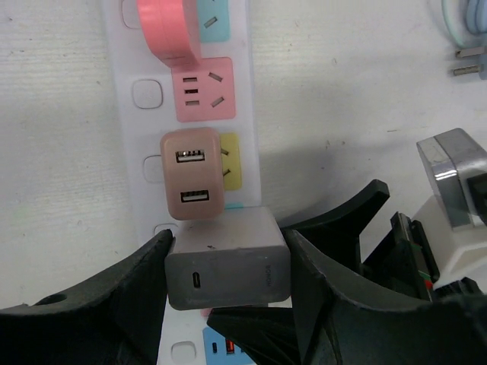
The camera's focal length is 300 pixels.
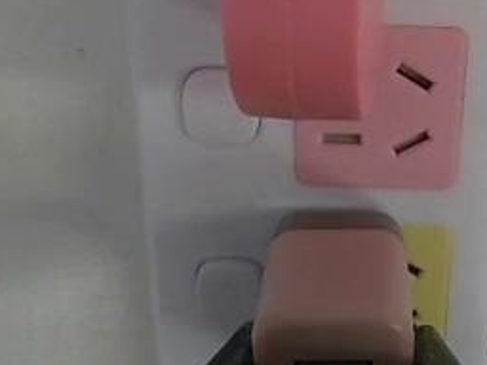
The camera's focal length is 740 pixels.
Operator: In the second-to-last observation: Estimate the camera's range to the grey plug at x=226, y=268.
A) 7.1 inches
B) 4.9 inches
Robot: B)
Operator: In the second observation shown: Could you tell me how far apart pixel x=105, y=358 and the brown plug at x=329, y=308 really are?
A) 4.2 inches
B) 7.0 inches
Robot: A)
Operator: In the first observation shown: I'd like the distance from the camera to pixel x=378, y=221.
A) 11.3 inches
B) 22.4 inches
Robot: A)
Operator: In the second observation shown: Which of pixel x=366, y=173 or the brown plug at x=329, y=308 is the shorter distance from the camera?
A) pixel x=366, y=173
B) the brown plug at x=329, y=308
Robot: B)
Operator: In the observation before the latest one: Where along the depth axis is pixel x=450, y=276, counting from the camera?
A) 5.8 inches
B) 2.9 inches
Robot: A)
